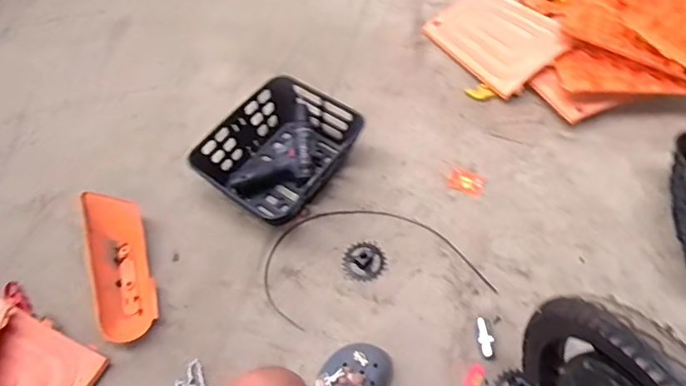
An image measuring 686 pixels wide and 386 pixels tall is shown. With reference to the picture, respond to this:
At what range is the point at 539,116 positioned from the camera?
121.5 centimetres

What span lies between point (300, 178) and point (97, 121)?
0.59 metres

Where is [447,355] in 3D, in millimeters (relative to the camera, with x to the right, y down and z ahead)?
(193, 300, 934)

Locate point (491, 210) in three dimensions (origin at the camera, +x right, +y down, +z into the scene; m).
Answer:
(0.317, 0.038, 1.079)

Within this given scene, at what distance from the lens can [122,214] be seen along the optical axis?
1.09m

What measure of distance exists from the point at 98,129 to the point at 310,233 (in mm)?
648

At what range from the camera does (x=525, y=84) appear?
123.3 cm

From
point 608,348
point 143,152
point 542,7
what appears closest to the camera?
point 608,348

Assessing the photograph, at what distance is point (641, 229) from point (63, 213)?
124.0 centimetres

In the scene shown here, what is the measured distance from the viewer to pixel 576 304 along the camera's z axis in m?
0.64

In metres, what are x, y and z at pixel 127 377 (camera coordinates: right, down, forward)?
(-0.396, 0.339, 0.931)

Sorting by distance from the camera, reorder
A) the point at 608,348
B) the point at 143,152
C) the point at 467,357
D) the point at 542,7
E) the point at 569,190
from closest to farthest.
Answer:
the point at 608,348, the point at 467,357, the point at 569,190, the point at 143,152, the point at 542,7

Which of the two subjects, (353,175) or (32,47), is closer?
(353,175)

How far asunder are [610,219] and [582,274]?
0.506ft

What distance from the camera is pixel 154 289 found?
1017mm

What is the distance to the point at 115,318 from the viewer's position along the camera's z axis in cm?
99.2

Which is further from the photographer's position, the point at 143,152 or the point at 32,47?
the point at 32,47

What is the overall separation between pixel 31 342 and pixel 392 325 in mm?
675

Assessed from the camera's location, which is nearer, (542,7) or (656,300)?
(656,300)

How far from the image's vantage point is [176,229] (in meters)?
1.10

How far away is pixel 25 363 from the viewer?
0.92 metres

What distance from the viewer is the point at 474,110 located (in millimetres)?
1246

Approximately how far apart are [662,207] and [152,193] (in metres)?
1.11
